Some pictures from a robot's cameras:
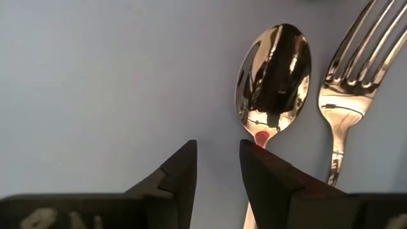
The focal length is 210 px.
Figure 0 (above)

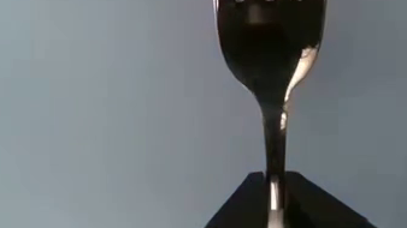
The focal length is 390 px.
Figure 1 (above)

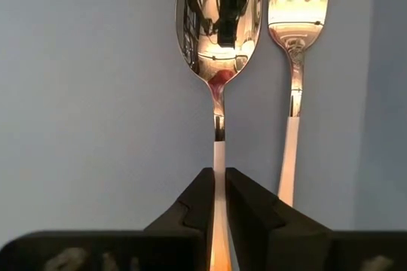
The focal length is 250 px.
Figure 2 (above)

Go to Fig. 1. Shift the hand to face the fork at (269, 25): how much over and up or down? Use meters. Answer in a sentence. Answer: In the plane perpendicular to the gripper's axis, the tool must move to align with the fork at (269, 25) by 0.004 m left and 0.044 m up.
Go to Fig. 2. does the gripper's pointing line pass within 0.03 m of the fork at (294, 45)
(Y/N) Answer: N.
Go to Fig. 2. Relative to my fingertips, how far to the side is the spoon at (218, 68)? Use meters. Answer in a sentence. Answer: The off-center distance of the spoon at (218, 68) from the gripper centerline is 0.002 m left.
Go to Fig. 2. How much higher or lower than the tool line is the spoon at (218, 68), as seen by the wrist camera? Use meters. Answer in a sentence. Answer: The vertical component of the spoon at (218, 68)'s offset from the gripper axis, in the wrist image, is 0.046 m up.
